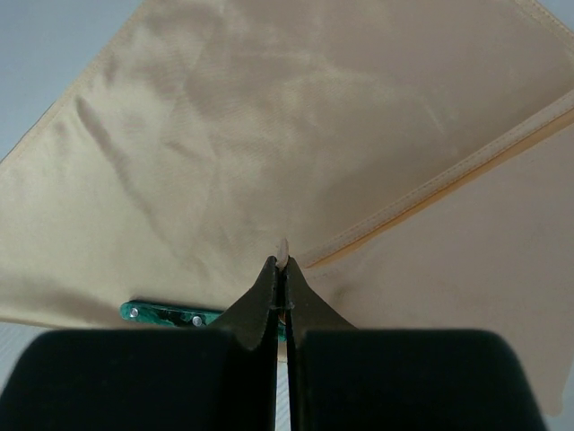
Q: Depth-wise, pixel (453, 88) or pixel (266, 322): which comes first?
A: Pixel (266, 322).
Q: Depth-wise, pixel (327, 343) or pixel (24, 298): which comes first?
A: Pixel (327, 343).
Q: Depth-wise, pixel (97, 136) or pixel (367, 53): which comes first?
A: Pixel (367, 53).
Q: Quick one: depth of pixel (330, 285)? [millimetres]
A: 212 mm.
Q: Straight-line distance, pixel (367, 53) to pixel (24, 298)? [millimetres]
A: 294 mm.
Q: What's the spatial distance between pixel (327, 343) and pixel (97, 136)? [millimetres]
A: 265 mm.
